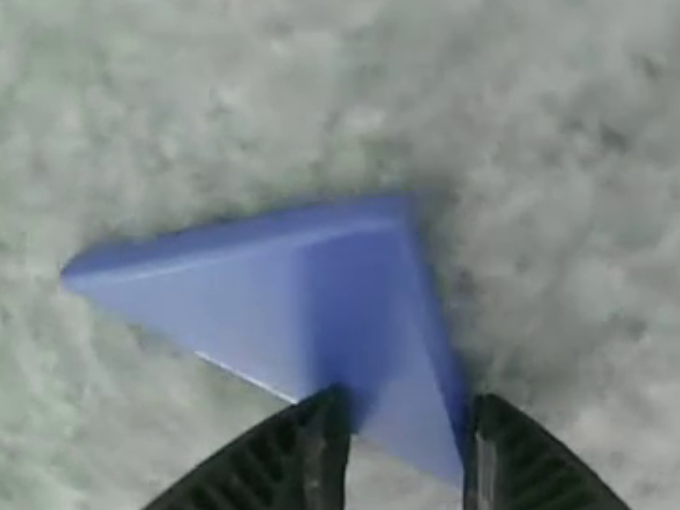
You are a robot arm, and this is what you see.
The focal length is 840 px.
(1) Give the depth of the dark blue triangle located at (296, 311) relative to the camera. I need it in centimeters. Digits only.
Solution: 10.5
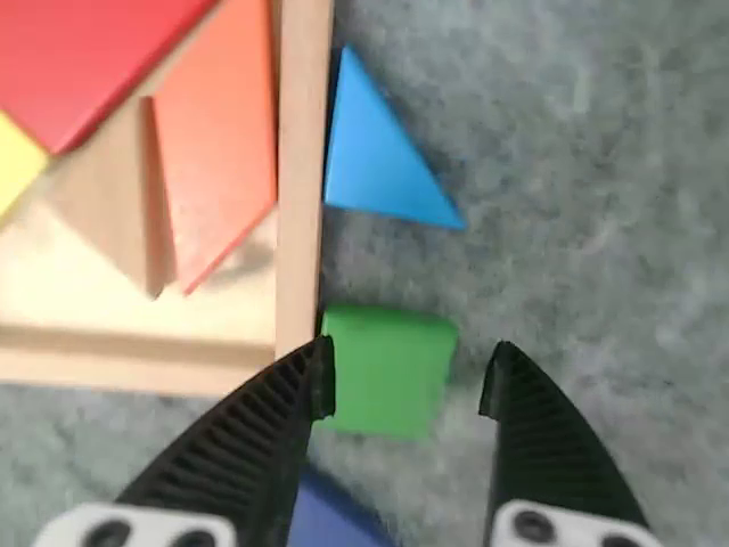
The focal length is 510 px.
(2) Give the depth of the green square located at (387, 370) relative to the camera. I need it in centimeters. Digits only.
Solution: 13.9
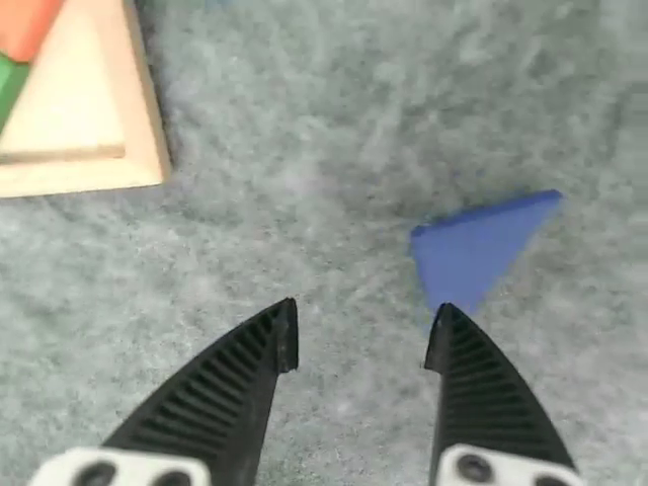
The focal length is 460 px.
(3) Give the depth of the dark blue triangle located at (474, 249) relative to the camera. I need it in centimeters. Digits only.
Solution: 15.6
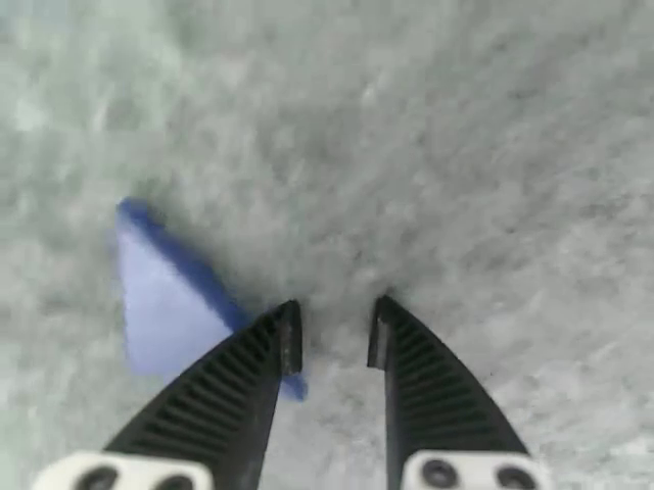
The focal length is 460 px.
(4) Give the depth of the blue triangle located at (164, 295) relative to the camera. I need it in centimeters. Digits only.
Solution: 11.5
